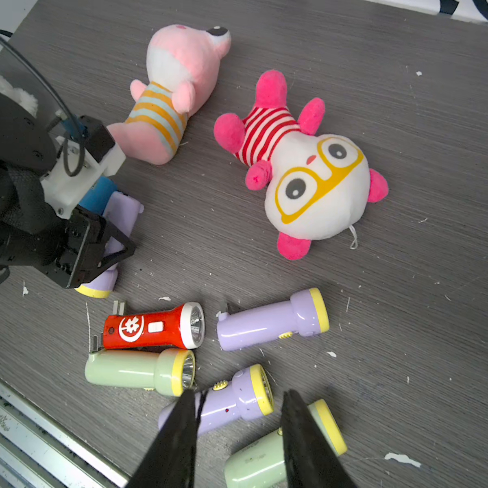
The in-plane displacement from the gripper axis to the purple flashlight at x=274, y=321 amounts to 2.9 cm right and 10.8 cm down.
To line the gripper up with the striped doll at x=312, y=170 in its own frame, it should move 6.6 cm right and 2.8 cm up.
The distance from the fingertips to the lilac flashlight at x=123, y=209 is 30.4 cm.
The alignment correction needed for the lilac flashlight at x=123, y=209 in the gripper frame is 15.5 cm left and 2.5 cm down.
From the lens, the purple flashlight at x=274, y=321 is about 29.0 cm away.
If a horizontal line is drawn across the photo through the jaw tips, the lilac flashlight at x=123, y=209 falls above it.
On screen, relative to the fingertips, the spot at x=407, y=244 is higher.
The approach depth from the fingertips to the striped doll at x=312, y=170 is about 22.1 cm.
